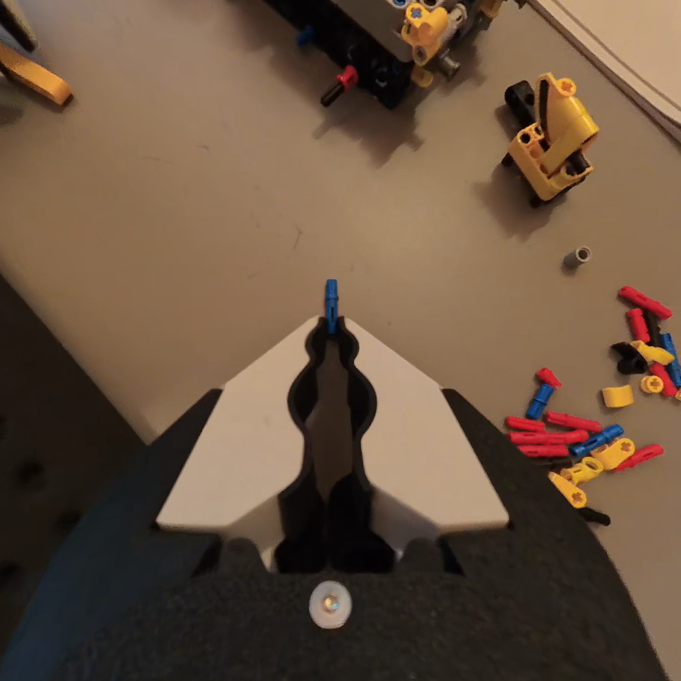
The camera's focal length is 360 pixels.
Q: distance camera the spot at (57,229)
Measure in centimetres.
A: approximately 15.1 centimetres
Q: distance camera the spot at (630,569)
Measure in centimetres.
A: approximately 14.7 centimetres
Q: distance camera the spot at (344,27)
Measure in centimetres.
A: approximately 15.9 centimetres
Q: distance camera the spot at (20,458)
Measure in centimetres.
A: approximately 11.8 centimetres
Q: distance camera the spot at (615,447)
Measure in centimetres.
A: approximately 14.8 centimetres
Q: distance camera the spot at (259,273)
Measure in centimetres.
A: approximately 15.6 centimetres
